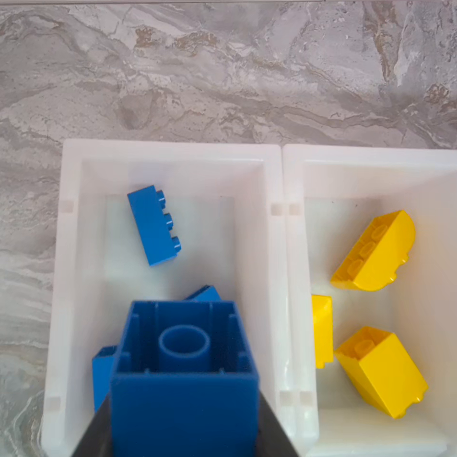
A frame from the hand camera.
The longest measurement of the blue lego located at x=146, y=200 is around 5 cm.
